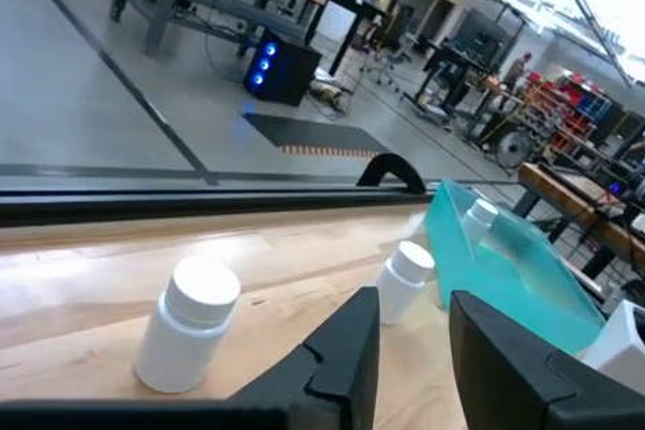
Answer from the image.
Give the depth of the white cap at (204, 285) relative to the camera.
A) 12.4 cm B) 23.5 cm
B
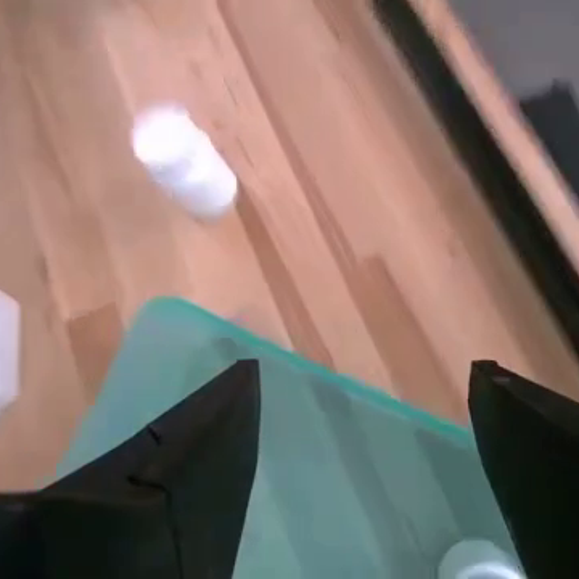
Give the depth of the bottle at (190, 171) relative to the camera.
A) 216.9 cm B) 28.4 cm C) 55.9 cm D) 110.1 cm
B
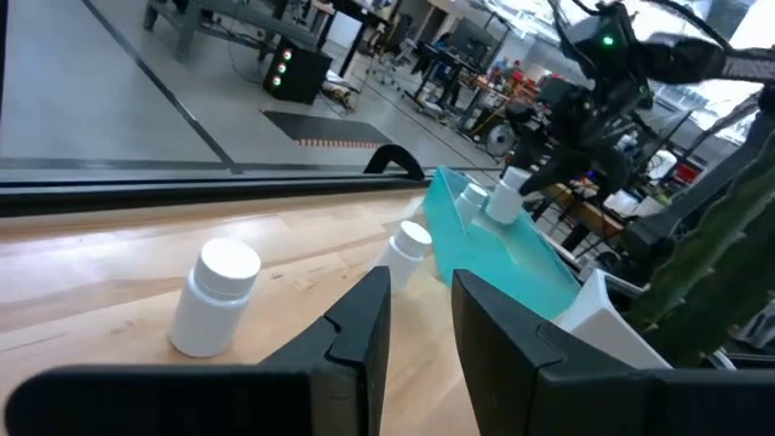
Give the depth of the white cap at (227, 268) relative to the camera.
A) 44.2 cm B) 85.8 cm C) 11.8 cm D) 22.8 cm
D
